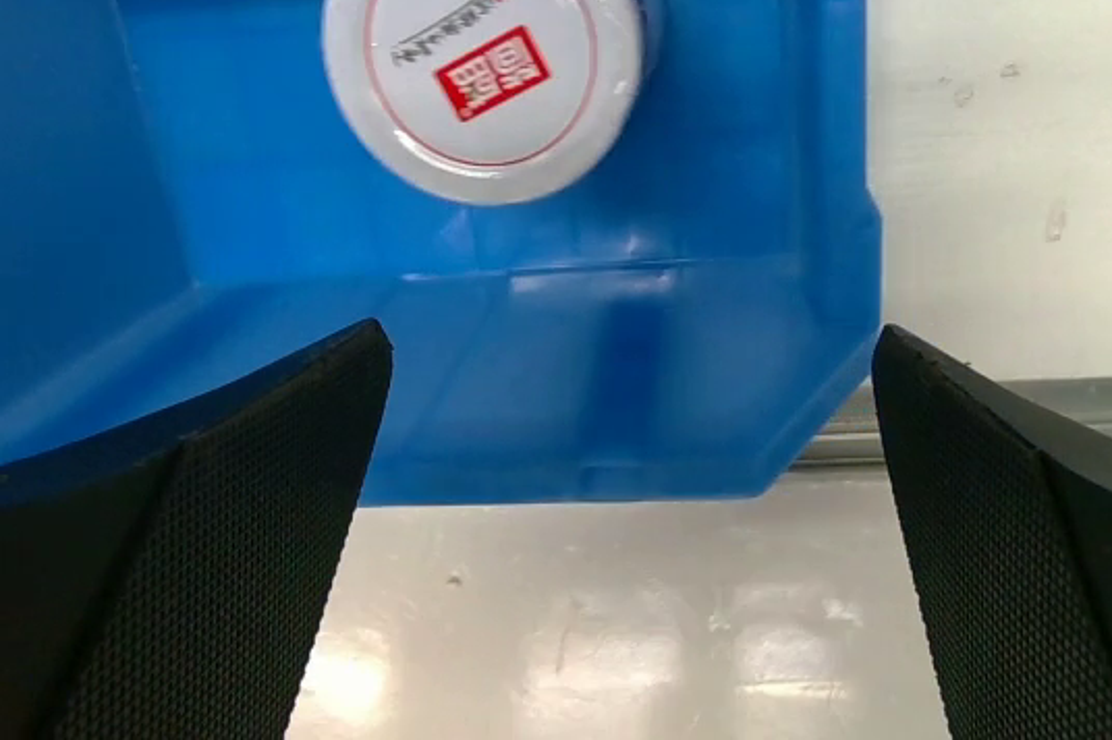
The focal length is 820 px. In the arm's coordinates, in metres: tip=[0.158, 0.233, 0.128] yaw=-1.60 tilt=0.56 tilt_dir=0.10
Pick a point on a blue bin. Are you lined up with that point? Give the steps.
Blue bin: pixel (637, 334)
Spot straight below the gripper: (673, 188)
Gap right in the image ≈ -0.006 m
Gap up in the image ≈ -0.029 m
Image right, in the arm's axes = (cos(yaw), sin(yaw)) = (cos(-1.60), sin(-1.60)) = (-0.029, -1.000)
Image up, in the arm's axes = (-sin(yaw), cos(yaw)) = (1.000, -0.029)
Move = gap right × image right + gap up × image up = -0.006 × (-0.029, -1.000) + (-0.029) × (1.000, -0.029) = (-0.029, 0.007) m
Target = tip + move = (0.158, 0.233) + (-0.029, 0.007) = (0.129, 0.240) m
Distance to move = √((-0.029)² + 0.007²) = 0.030 m
Lined up (within 0.02 m)? 0.030 ≥ 0.02, so no
